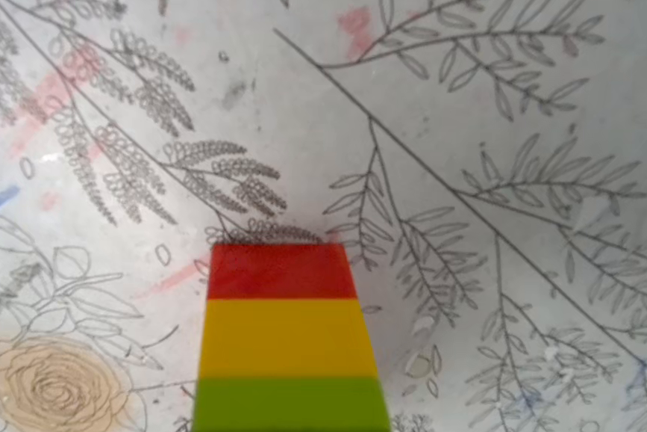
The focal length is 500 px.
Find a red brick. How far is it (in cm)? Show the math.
Position in the image: (277, 271)
Endpoints: (210, 272), (351, 272)
Apparent size = 351 - 210 = 141 px
Real size ≈ 3.1 cm
Depth = focal length * real size / apparent size = 500 * 3.1 / 141 = 11.0 cm
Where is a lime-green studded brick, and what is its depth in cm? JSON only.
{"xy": [288, 409], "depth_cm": 8.1}
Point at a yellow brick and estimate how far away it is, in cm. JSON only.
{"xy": [285, 337], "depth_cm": 9.4}
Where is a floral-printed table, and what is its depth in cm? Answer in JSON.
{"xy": [569, 139], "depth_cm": 10.9}
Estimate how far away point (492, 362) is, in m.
0.139
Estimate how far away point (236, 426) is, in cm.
7.8
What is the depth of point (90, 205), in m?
0.113
